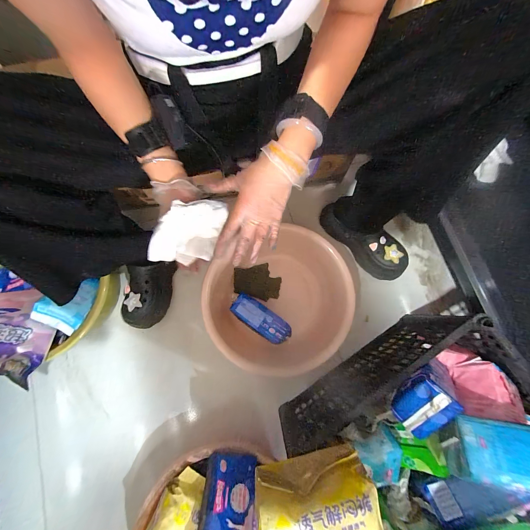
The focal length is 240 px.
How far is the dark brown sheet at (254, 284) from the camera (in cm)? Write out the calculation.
Endpoints: (233, 281), (281, 281)
True size ≈ 13.5 cm
Size in the image = 281 − 233 = 48 px
Depth = focal length × true size / size in the image = 240 × 13.5 / 48 = 67.5 cm
